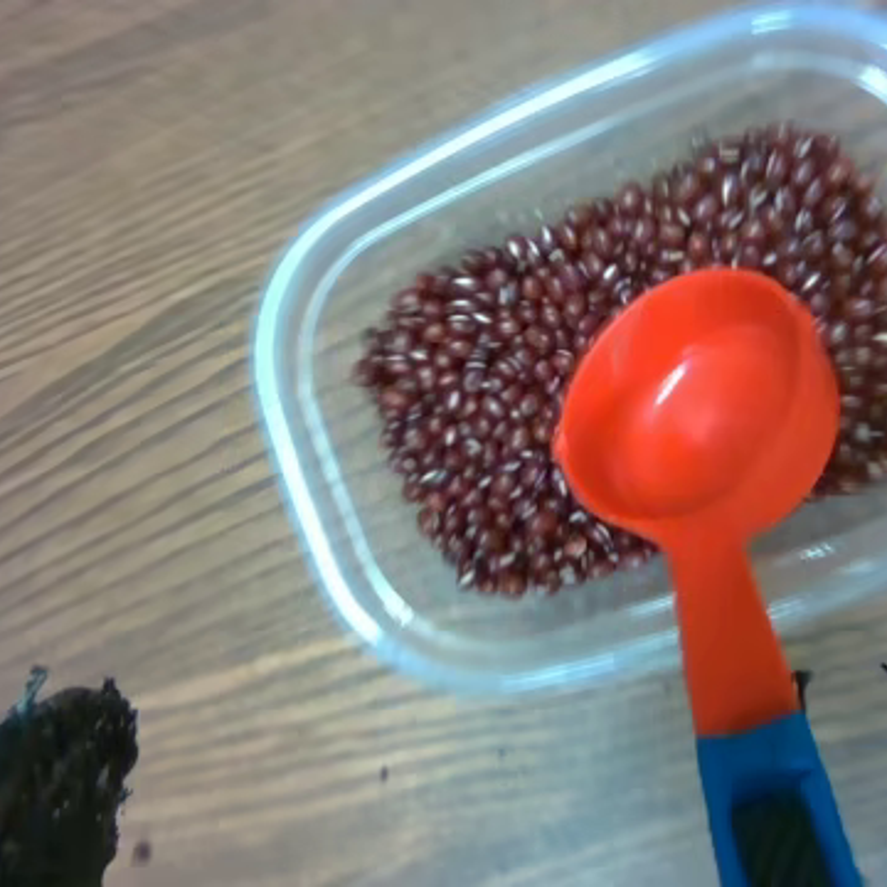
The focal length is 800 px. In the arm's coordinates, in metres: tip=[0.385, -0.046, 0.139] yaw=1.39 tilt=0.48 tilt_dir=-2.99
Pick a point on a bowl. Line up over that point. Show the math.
Bowl: pixel (834, 70)
Where the gripper would land: (603, 586)
Gap right in the image ≈ 0.051 m
Gap up in the image ≈ 0.113 m
Image right, in the arm's axes = (cos(yaw), sin(yaw)) = (cos(1.39), sin(1.39)) = (0.180, 0.984)
Image up, in the arm's axes = (-sin(yaw), cos(yaw)) = (-0.984, 0.180)
Move = gap right × image right + gap up × image up = 0.051 × (0.180, 0.984) + 0.113 × (-0.984, 0.180) = (-0.102, 0.071) m
New position = tip + move = (0.385, -0.046) + (-0.102, 0.071) = (0.283, 0.025) m
Distance to move = √((-0.102)² + 0.071²) = 0.124 m
Lined up before moving (within 0.02 m)? 0.124 ≥ 0.02, so no
